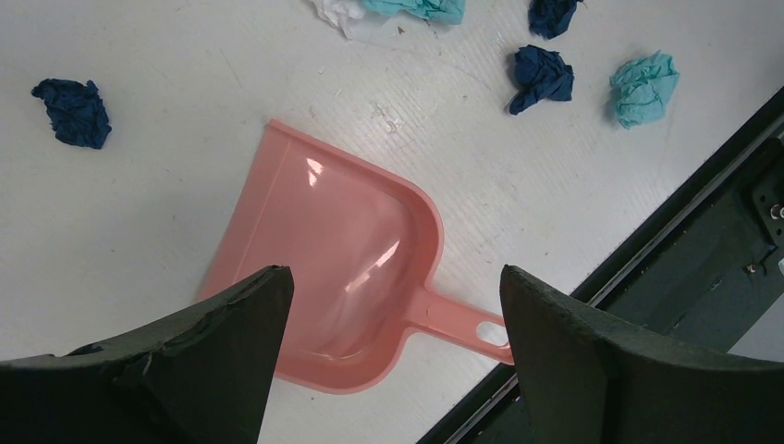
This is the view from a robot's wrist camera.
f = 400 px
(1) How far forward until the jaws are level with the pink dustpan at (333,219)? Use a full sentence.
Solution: Looking down the gripper's axis, the fingertips are behind the pink dustpan at (333,219) by 3.5 inches.
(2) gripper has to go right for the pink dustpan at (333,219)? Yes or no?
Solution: No
